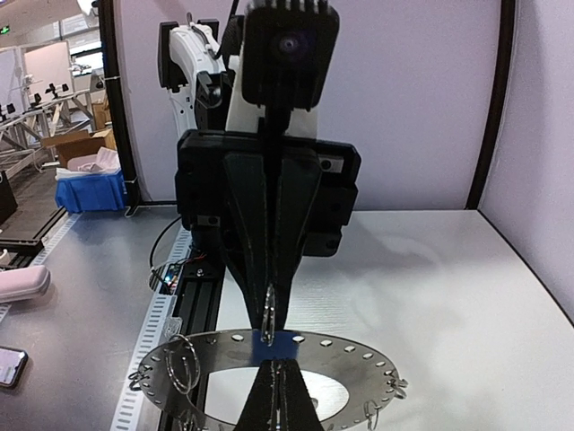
Input: Point <250, 225> vs point <479, 338>: is the first one nearer the camera? Return a boolean.
Output: True
Input: Of point <318, 206> and point <139, 312>, which sits deeper in the scene? Tell me briefly.
Output: Point <139, 312>, by depth.
Input: From the camera's point of view, is point <334, 164> or point <392, 231> farther away? Tell me briefly.
Output: Point <392, 231>, by depth.
Input: Less than 39in between the lens and point <373, 39>? Return a boolean.
Output: True
Input: Distance between point <334, 164> and point <373, 39> please
Tell me briefly.
Output: They're about 24.8in apart.
